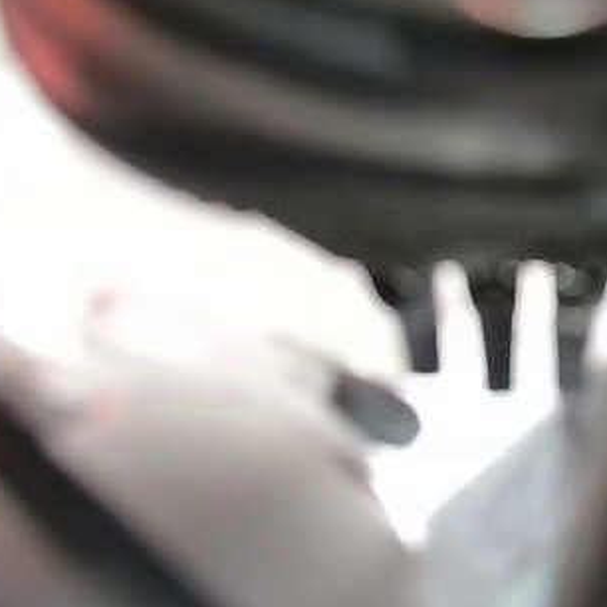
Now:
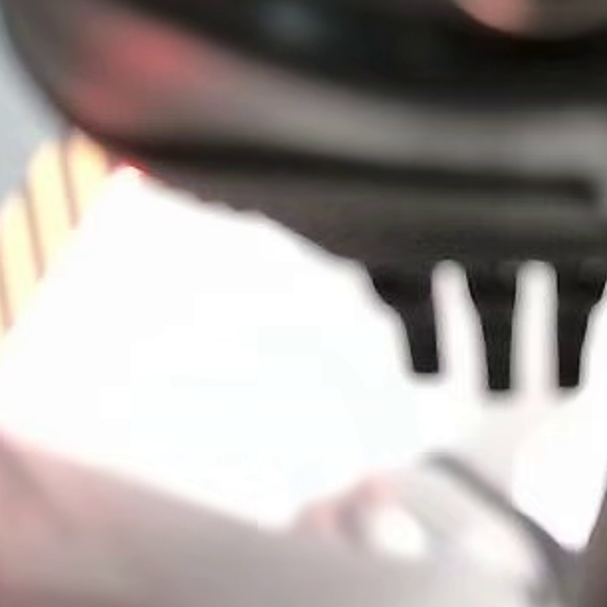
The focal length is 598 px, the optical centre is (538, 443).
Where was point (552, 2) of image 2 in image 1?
moved
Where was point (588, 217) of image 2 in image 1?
on the gripper
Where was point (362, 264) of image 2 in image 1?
on the gripper
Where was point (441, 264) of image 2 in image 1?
on the gripper
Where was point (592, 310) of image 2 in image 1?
on the gripper
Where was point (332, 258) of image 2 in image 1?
on the gripper
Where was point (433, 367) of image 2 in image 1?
on the gripper
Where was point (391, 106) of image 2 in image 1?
on the gripper
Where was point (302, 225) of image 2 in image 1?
on the gripper
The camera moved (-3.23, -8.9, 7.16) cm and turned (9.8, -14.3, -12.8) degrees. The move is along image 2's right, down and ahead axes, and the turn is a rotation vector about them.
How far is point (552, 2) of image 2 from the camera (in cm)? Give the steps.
In image 1: it moved, so can't triangulate
Depth ≈ 3.6 cm
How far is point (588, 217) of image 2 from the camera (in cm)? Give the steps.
In image 1: it moves with the camera, so can't triangulate
Depth ≈ 4.8 cm
